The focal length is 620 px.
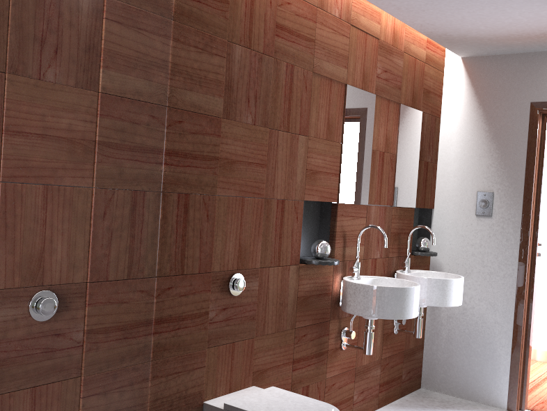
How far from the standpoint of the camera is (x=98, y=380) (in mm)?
2146

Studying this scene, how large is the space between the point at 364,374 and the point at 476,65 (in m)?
0.91

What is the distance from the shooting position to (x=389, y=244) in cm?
173

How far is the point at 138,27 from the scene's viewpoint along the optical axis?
2.19m

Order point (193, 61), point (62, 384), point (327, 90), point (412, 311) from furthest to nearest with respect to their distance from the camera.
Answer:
point (193, 61)
point (62, 384)
point (327, 90)
point (412, 311)

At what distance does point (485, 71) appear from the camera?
5.16 feet

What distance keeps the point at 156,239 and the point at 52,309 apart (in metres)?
0.48

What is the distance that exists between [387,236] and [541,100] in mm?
540

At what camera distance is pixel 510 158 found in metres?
1.53

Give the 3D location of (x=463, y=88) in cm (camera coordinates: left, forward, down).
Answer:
(-50, 161, -31)

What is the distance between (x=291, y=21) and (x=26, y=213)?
1013 millimetres

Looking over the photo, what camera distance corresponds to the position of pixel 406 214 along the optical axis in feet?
5.57

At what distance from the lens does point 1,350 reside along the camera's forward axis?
6.16 feet

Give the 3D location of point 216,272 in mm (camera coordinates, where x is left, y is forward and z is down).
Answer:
(197, 2136, 232)

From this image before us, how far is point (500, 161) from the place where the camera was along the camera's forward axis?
154 cm

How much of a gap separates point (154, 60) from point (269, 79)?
49 cm

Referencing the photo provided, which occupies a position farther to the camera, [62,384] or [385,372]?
[62,384]

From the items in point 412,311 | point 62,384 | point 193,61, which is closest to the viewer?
point 412,311

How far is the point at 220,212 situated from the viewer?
7.00 ft

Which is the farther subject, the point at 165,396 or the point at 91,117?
the point at 165,396

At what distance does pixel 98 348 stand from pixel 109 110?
81 cm

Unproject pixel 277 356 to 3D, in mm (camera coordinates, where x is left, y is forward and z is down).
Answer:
(-13, 1962, 480)
